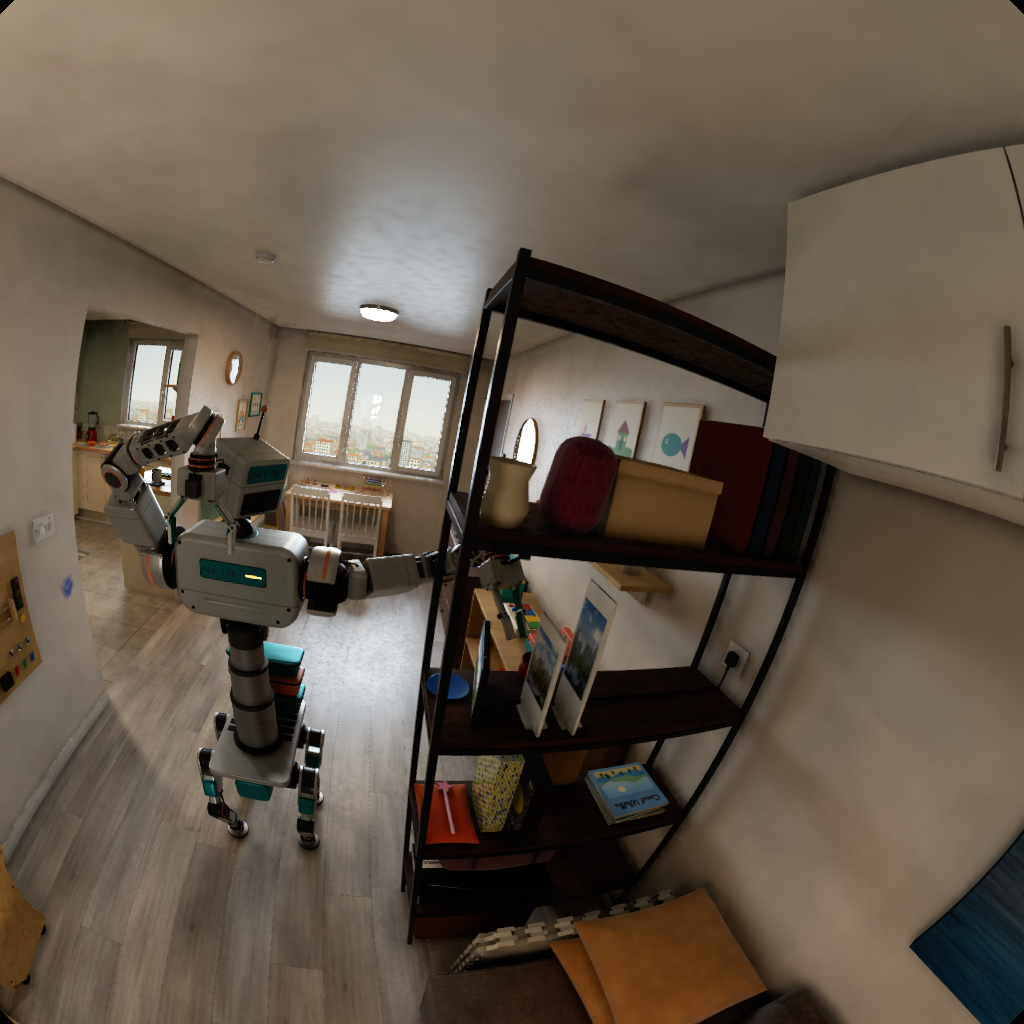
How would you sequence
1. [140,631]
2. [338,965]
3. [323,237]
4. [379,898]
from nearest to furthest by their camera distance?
[338,965]
[379,898]
[323,237]
[140,631]

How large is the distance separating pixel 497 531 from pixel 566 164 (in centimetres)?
88.7

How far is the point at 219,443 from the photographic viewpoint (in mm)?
949

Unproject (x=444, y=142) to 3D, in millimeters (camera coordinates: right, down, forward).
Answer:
(-162, -884, 755)

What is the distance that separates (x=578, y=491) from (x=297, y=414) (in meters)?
4.622

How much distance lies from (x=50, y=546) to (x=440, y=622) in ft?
9.889

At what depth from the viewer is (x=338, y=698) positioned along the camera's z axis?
2.346 metres

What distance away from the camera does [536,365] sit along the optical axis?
3341 millimetres

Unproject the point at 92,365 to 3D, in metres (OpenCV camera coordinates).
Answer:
(-5.393, -1.883, 3.417)

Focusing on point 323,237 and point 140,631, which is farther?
point 140,631

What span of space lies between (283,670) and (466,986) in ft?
4.021

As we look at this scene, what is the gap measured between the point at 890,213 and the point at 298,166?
4.613ft

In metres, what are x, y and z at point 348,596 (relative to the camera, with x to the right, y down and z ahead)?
(-0.480, 0.248, 1.187)

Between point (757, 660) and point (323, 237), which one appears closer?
point (757, 660)

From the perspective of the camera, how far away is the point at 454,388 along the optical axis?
4.816 meters

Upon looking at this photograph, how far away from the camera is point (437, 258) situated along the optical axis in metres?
1.641

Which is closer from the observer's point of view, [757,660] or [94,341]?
[757,660]

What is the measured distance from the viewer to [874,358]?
1.481 ft

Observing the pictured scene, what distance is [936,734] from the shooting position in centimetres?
45.6

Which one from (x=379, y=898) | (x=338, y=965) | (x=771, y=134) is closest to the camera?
(x=771, y=134)

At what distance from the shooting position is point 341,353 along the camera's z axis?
169.91 inches

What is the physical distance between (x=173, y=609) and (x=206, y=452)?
9.637ft

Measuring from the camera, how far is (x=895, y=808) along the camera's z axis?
476 mm
